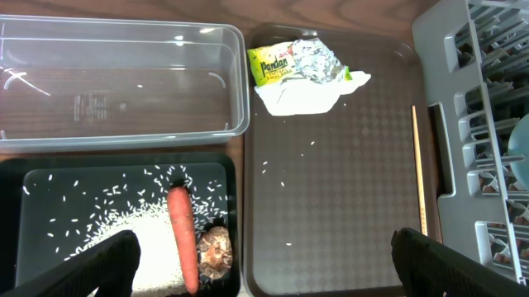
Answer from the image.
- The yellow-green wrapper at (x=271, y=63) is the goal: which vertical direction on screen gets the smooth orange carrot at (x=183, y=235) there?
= up
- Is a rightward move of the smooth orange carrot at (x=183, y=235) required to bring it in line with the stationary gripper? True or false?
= true
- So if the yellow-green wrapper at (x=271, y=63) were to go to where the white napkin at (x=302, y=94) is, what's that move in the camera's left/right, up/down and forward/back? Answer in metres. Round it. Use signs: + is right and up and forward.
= 0.04, -0.05, -0.01
